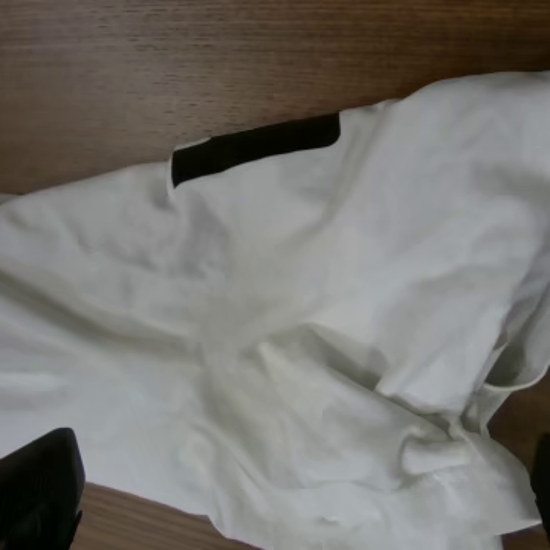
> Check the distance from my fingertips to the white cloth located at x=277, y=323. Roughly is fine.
Measured from the fingertips, the white cloth located at x=277, y=323 is 16 centimeters away.
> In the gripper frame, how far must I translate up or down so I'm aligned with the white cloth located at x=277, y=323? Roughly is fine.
The up/down move of the end effector in its own frame that lines it up with the white cloth located at x=277, y=323 is 6 centimeters down.
